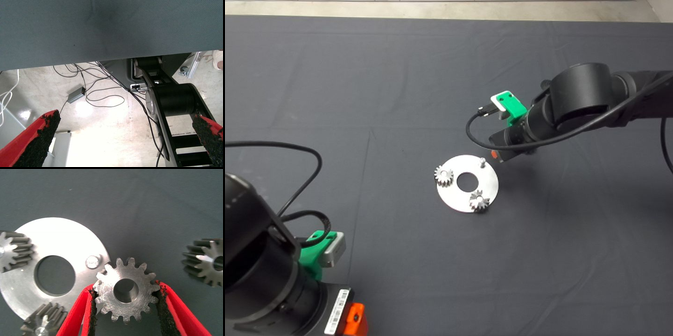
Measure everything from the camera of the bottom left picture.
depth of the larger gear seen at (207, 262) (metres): 0.139
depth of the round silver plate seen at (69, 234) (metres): 0.157
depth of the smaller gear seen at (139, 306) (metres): 0.081
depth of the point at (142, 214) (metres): 0.161
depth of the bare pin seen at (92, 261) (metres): 0.157
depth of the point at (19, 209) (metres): 0.162
